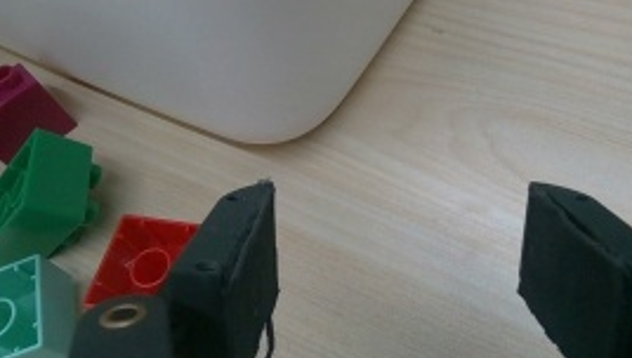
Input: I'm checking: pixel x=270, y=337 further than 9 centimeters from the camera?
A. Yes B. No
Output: A
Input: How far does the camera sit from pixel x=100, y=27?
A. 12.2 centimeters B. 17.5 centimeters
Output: B
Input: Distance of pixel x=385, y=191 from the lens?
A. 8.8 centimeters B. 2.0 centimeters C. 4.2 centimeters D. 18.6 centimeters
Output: D
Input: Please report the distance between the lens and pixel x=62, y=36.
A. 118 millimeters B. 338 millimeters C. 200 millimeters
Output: C
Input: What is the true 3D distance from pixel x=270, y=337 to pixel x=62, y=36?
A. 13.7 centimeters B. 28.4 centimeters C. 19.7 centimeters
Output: A
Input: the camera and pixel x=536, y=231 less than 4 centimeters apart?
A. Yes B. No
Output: B
